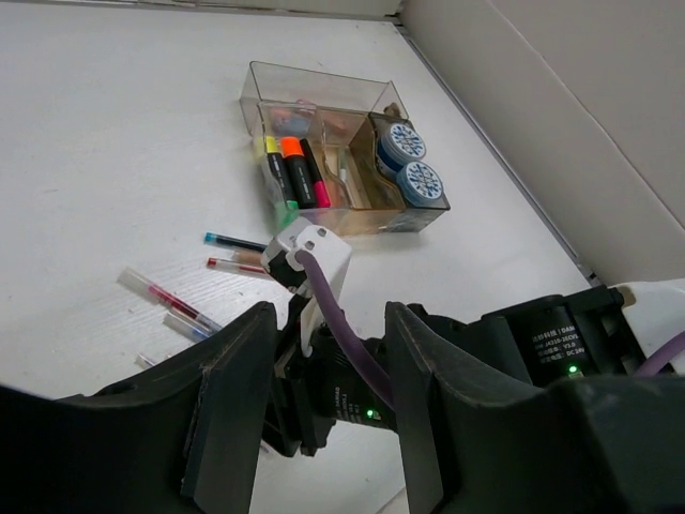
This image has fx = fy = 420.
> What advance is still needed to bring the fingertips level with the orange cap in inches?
14.5
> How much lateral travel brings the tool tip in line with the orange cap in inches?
2.4 left
